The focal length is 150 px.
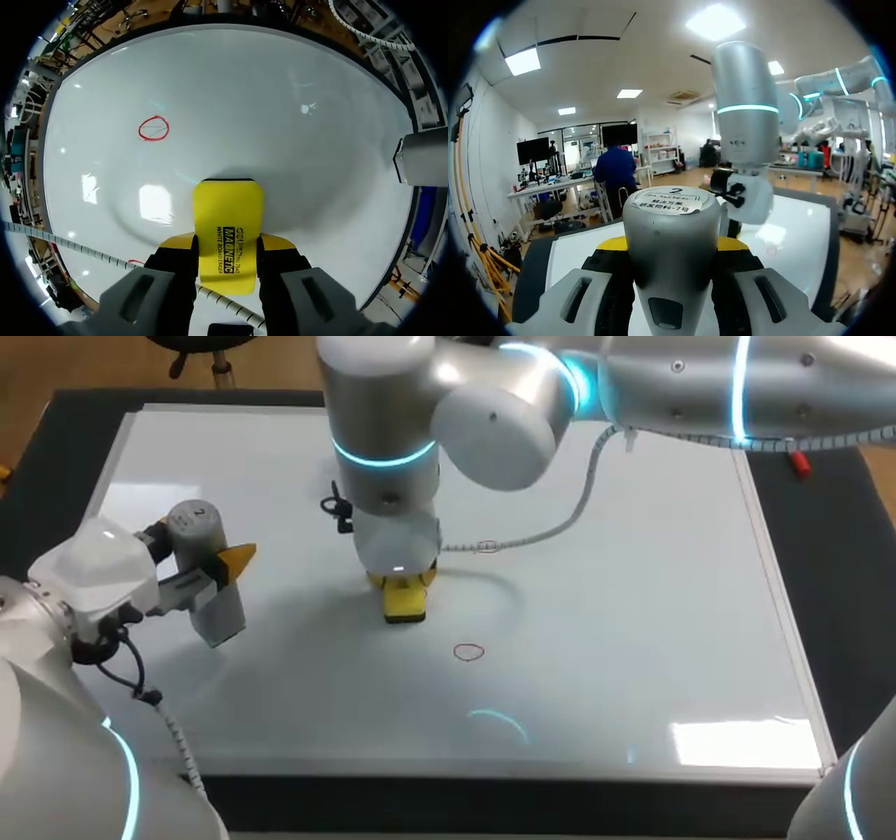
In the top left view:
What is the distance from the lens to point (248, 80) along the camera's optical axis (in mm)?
121

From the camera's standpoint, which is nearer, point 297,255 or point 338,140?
point 297,255

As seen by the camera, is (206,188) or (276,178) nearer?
(206,188)

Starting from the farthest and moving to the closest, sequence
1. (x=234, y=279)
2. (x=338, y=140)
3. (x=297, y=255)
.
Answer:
(x=338, y=140) → (x=234, y=279) → (x=297, y=255)

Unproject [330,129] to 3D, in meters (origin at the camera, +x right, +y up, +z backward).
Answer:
(0.106, 0.044, -0.121)

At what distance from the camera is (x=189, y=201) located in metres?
0.13

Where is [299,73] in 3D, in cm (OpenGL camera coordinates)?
(7.8, 10.5, -11.9)

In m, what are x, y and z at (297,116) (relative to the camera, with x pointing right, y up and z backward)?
(0.065, 0.051, -0.122)

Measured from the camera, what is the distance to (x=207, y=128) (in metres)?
0.12

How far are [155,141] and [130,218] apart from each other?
88mm

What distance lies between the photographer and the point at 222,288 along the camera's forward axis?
9.2 centimetres

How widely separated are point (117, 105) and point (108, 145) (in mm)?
49

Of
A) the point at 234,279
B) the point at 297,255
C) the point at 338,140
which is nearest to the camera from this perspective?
the point at 297,255

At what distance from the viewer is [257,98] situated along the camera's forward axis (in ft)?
0.40

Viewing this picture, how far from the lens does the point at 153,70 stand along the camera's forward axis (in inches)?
4.82

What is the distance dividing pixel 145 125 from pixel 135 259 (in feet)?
0.52

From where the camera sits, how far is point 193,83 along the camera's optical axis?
0.402ft

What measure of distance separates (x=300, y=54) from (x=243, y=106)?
4.27 inches

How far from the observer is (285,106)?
122 mm

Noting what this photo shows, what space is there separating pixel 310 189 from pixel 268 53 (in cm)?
15.0

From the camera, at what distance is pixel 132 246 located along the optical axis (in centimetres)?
13.2

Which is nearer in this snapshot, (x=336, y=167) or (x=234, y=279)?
(x=234, y=279)
